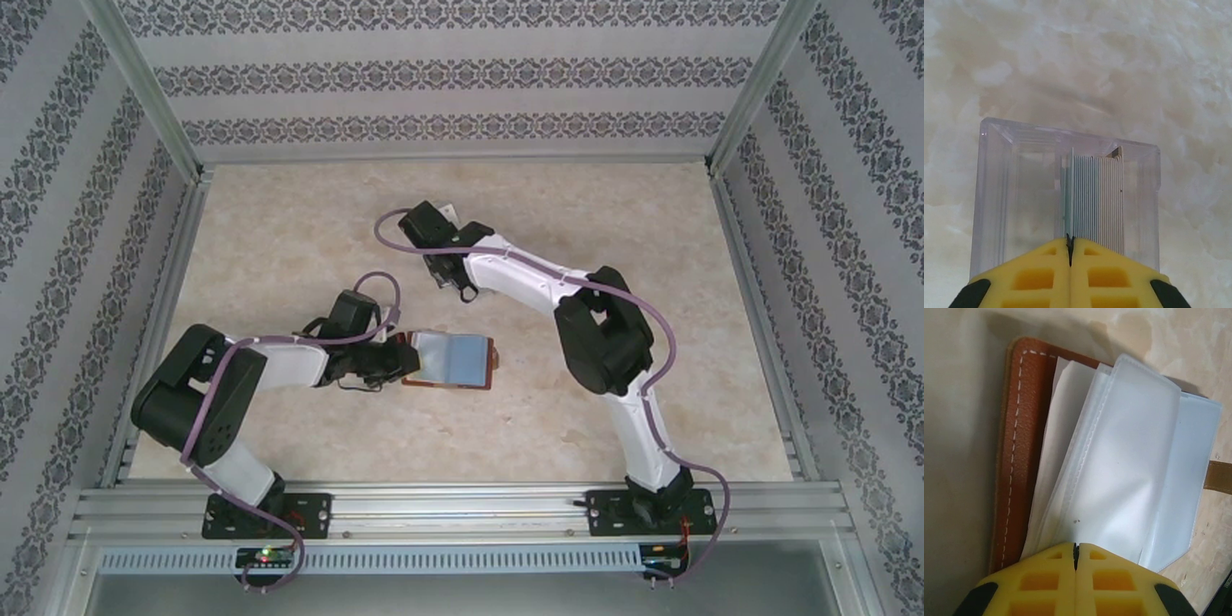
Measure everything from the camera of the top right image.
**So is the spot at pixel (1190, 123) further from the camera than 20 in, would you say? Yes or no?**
no

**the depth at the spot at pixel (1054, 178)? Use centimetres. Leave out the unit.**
17.1

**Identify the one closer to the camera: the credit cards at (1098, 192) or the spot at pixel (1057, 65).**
credit cards at (1098, 192)

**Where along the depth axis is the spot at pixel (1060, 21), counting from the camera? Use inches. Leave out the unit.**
7.6

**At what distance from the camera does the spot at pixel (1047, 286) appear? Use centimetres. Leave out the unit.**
7.0

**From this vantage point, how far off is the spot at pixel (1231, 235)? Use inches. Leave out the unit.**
8.7

